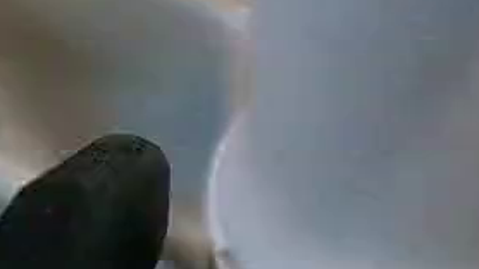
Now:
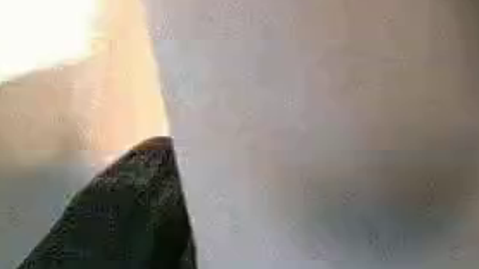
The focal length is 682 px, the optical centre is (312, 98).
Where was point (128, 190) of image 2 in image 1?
on the gripper
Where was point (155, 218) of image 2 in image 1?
on the gripper
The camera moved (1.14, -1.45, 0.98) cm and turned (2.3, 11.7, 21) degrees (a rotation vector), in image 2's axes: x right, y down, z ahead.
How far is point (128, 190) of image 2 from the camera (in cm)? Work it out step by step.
In image 1: it moves with the camera, so can't triangulate
Depth by eye: about 8.5 cm
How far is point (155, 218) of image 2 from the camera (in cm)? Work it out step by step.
In image 1: it moves with the camera, so can't triangulate
Depth by eye: about 8.2 cm
